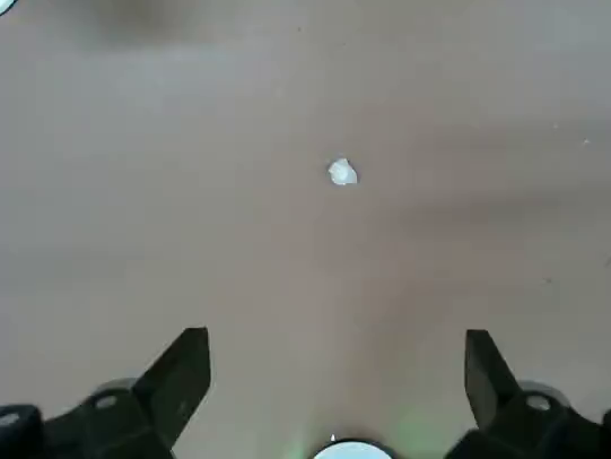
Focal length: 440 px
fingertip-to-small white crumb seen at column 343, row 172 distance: 0.412 metres
